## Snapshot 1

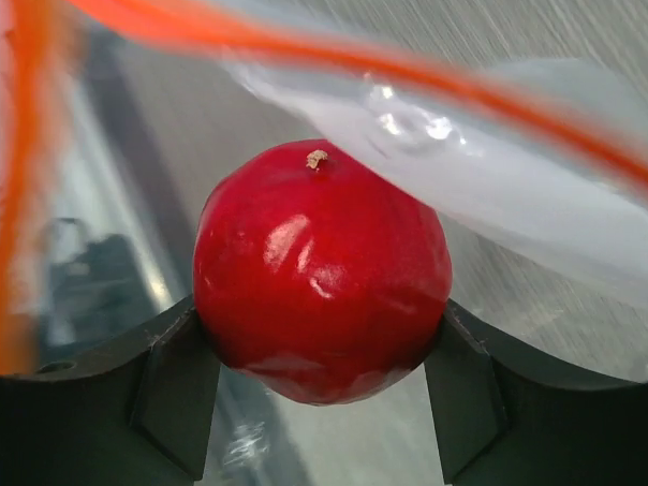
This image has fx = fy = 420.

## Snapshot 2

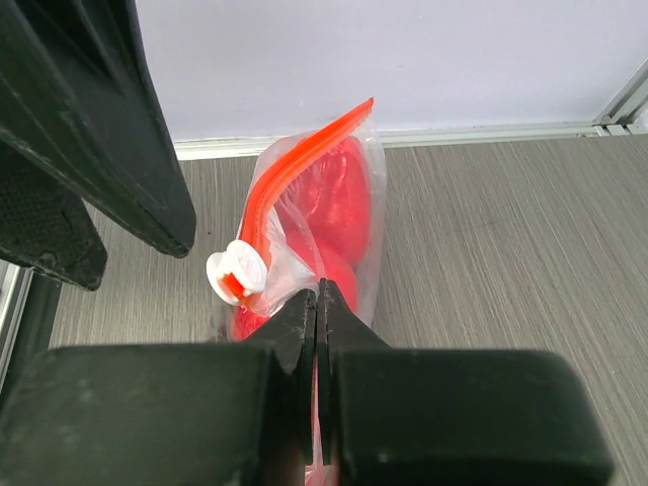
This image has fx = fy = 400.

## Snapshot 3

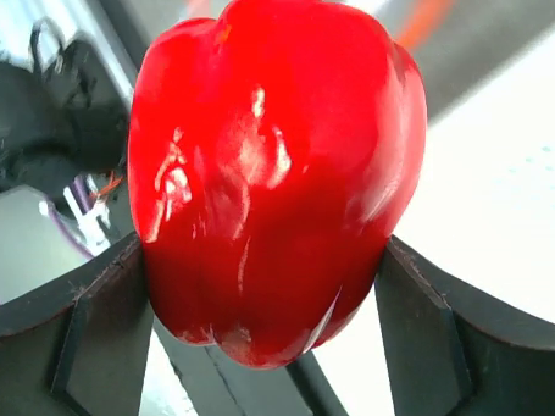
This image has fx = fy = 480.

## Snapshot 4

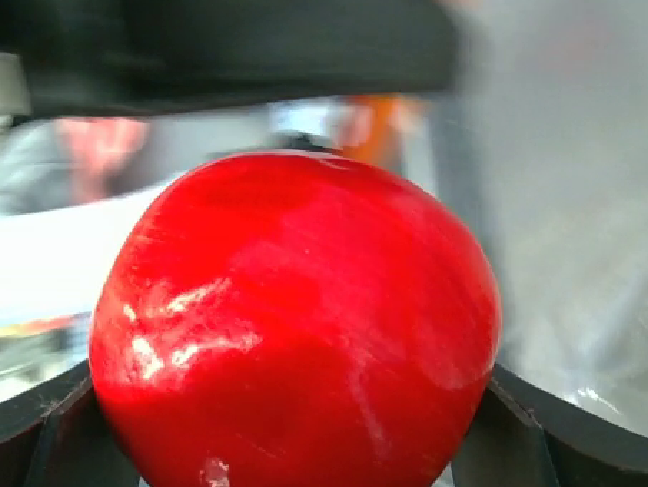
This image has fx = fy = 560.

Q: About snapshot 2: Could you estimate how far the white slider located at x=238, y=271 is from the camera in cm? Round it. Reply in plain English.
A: Approximately 14 centimeters.
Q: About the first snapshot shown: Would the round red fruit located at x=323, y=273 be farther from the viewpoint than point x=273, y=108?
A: No
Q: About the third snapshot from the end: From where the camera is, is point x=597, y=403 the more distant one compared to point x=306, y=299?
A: Yes
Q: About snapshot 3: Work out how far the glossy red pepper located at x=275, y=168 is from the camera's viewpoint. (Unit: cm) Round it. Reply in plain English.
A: Estimated at 10 centimeters.
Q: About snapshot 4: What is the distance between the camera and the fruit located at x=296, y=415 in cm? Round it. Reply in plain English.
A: 8 centimeters or so.
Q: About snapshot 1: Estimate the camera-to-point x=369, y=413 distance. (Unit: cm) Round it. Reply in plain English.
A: That's 25 centimeters.
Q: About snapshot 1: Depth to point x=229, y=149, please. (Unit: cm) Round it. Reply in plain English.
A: The depth is 28 centimeters.
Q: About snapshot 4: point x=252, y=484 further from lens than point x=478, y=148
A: No
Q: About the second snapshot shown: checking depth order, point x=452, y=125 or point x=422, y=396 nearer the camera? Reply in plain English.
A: The nearer one is point x=422, y=396.
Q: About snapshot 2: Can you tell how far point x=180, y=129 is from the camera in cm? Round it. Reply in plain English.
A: Looks like 49 centimeters.
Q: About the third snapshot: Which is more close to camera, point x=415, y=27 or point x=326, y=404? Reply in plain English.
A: Point x=415, y=27 is nearer.
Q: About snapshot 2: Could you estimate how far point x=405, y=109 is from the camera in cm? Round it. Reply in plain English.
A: Its depth is about 51 centimeters.
